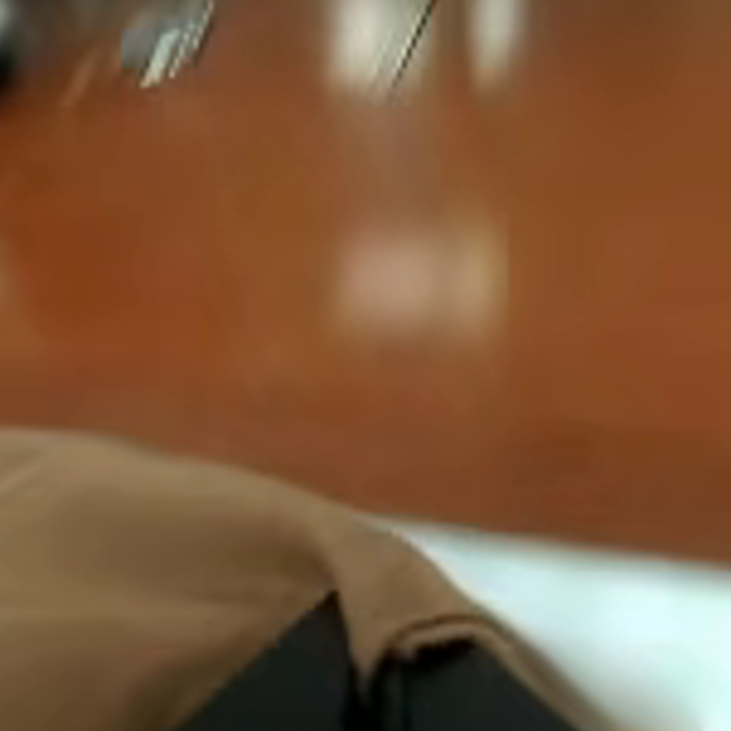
camera-to-surface at <655, 612> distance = 28.0 inches
camera-to-surface at <593, 655> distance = 27.5 inches
camera-to-surface at <568, 602> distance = 28.7 inches
